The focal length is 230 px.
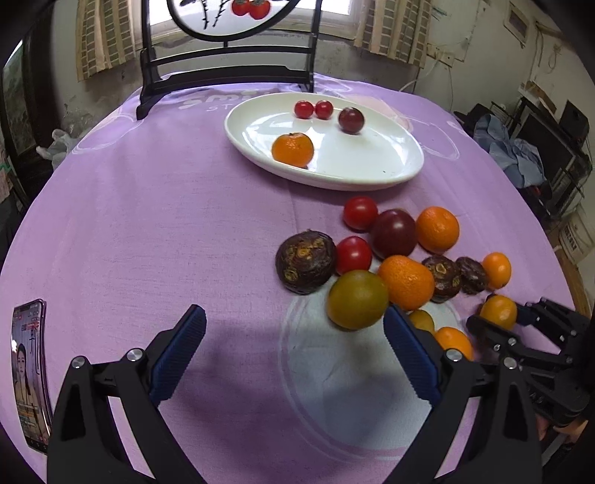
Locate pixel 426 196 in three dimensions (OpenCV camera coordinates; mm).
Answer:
(165, -60, 246)

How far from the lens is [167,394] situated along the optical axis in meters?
0.061

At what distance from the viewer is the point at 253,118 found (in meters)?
0.286

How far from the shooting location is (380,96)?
16.85 inches

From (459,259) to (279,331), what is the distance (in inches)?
6.86

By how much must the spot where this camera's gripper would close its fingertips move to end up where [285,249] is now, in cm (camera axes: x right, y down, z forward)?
(-0.5, -3.2, 2.7)

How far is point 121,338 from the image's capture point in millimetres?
121

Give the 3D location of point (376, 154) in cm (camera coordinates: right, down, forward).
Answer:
(11.0, -12.1, 27.5)

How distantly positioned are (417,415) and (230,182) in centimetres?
26.1

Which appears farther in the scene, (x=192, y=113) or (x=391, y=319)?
(x=192, y=113)

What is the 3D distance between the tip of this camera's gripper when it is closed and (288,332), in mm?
27

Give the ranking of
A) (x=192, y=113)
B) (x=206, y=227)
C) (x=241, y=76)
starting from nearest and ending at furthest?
(x=206, y=227) < (x=192, y=113) < (x=241, y=76)

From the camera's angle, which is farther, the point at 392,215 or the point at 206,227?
the point at 206,227

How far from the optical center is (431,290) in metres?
0.134

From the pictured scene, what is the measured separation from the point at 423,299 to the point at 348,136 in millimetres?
254

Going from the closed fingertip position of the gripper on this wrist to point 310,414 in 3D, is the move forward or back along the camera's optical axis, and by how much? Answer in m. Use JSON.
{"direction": "back", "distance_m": 0.019}

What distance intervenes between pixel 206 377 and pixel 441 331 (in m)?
0.160

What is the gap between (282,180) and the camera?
0.227 m

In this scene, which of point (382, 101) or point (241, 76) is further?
point (382, 101)

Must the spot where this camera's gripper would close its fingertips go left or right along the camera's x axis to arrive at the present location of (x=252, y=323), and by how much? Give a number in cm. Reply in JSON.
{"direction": "left", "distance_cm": 2.8}

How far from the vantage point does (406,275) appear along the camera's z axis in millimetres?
136

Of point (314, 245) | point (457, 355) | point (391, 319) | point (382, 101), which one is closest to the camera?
point (457, 355)

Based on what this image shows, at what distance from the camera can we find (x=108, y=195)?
194 millimetres

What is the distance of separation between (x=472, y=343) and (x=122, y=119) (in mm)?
627

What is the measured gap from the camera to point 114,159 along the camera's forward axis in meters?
0.231

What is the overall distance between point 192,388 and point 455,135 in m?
0.611

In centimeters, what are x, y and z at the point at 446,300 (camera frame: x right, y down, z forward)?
(12.6, 4.6, 15.5)
